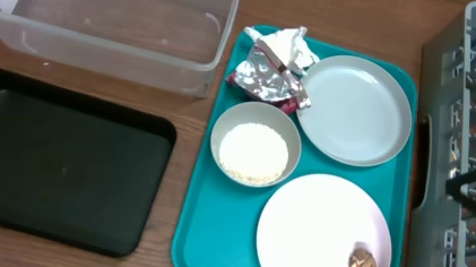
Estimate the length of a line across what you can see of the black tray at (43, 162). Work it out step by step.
Real size ≈ 19.1 cm
Edge pixels: (20, 229), (62, 88)
Size in the image = sqrt((62 - 20)^2 + (229 - 88)^2) = 147 px
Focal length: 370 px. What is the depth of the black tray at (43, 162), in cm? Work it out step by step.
Distance from the camera = focal length * real size / size in the image = 370 * 19.1 / 147 = 48.1 cm
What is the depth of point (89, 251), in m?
0.458
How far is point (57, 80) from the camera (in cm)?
51.9
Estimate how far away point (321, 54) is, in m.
0.601
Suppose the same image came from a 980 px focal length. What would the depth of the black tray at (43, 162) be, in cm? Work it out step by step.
Distance from the camera = focal length * real size / size in the image = 980 * 19.1 / 147 = 127.3 cm
